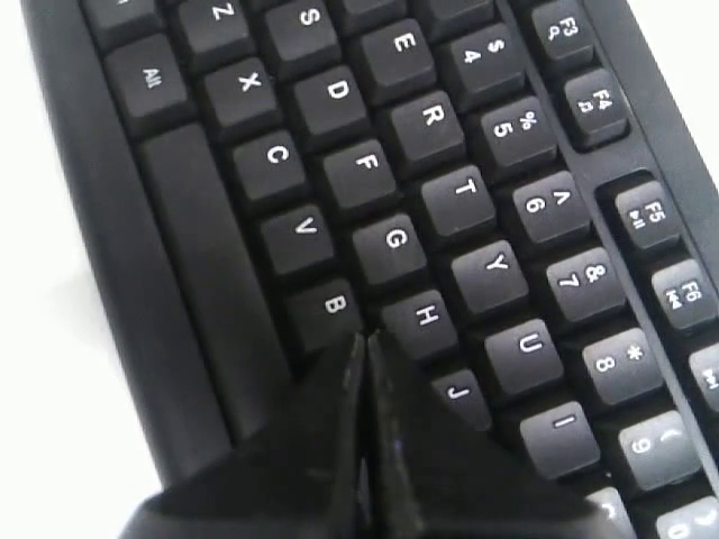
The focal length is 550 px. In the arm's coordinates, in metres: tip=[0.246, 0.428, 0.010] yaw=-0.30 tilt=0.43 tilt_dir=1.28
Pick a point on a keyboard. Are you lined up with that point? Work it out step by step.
Keyboard: pixel (473, 179)
Going straight down, the gripper lands at: (365, 399)
Error right in the picture ~ 0.024 m
Error up in the picture ~ 0.050 m
Picture right, in the arm's axes = (cos(yaw), sin(yaw)) = (cos(-0.30), sin(-0.30)) = (0.955, -0.296)
Picture up, in the arm's axes = (-sin(yaw), cos(yaw)) = (0.296, 0.955)
Move = error right * picture right + error up * picture up = 0.024 * (0.955, -0.296) + 0.050 * (0.296, 0.955) = (0.038, 0.041) m
New position = tip + move = (0.246, 0.428) + (0.038, 0.041) = (0.284, 0.469) m
Length of the move = sqrt(0.038**2 + 0.041**2) = 0.056 m
Lined up (within 0.02 m)? 0.056 >= 0.02, so no
